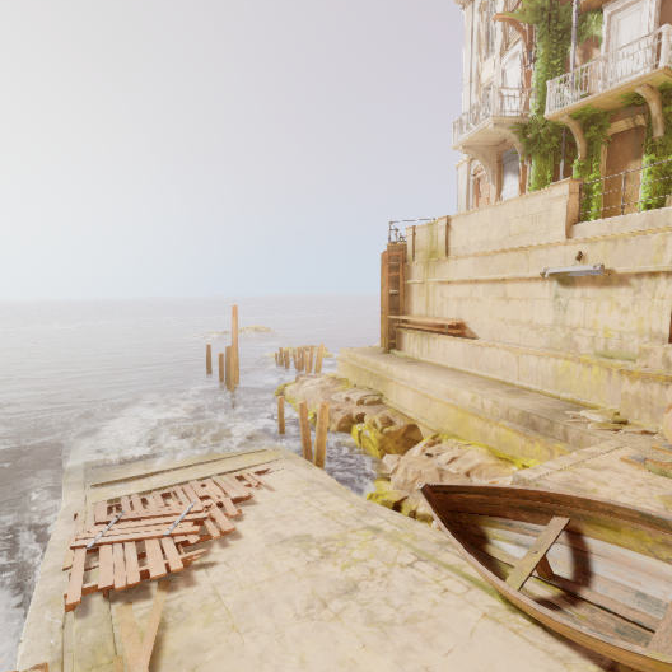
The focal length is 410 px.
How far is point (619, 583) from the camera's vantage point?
16.9 ft

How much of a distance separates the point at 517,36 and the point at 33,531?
26.0 m

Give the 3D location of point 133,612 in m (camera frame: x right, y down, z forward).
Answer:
(-3.03, 4.13, 5.78)

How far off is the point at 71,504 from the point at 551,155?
67.8ft

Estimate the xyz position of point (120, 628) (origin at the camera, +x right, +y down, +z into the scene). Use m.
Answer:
(-3.03, 4.10, 5.42)

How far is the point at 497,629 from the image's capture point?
490 centimetres

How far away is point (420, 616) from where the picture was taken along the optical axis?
524cm

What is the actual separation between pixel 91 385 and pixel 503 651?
109 ft

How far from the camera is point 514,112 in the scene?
1885 centimetres

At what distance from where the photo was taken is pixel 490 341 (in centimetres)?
1352

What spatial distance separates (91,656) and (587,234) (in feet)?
42.3

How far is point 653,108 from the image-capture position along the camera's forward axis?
44.1ft

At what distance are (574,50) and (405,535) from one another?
723 inches

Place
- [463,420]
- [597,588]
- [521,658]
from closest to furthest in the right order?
[521,658]
[597,588]
[463,420]

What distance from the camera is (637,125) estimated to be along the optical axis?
14.6 metres

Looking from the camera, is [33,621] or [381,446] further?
[381,446]

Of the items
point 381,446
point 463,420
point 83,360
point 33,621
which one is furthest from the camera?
point 83,360

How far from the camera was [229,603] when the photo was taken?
231 inches

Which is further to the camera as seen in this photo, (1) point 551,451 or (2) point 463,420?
(2) point 463,420

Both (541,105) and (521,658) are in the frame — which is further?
(541,105)

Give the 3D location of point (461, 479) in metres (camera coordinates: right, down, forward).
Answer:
(3.03, 3.52, 10.02)

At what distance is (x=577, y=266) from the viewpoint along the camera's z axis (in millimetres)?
10503

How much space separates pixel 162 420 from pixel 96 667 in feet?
52.1
